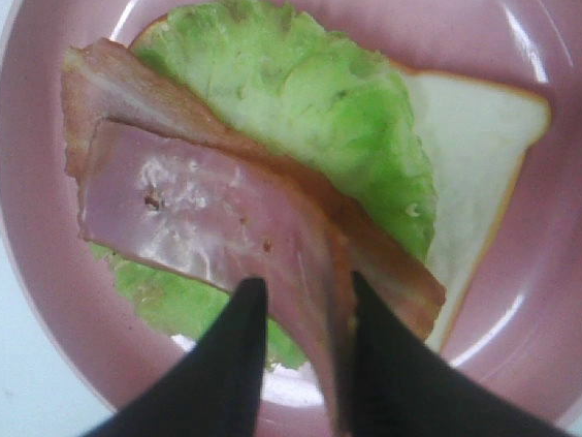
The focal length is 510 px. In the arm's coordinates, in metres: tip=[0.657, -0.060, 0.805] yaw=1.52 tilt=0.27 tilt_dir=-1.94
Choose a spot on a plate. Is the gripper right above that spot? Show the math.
Plate: pixel (482, 13)
Going straight down, the gripper lands at: (291, 312)
Gap right in the picture ≈ 0.041 m
Gap up in the picture ≈ 0.068 m
Picture right, in the arm's axes = (cos(yaw), sin(yaw)) = (cos(1.52), sin(1.52)) = (0.051, 0.999)
Picture up, in the arm's axes = (-sin(yaw), cos(yaw)) = (-0.999, 0.051)
Move = gap right · picture right + gap up · picture up = 0.041 · (0.051, 0.999) + 0.068 · (-0.999, 0.051) = (-0.066, 0.044) m
New position = tip + move = (0.657, -0.060) + (-0.066, 0.044) = (0.591, -0.016) m
Length of the move = √((-0.066)² + 0.044²) = 0.079 m
Lined up (within 0.02 m)? 0.079 ≥ 0.02, so no
